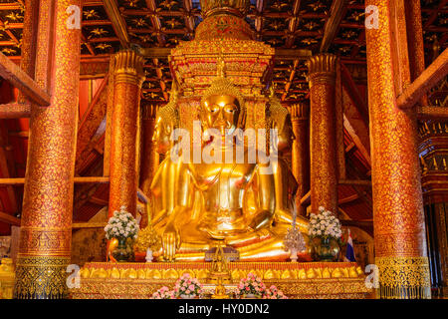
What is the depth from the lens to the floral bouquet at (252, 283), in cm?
411.7
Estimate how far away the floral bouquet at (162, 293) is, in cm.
415.6
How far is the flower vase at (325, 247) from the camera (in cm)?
533.6
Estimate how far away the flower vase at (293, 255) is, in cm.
528.3
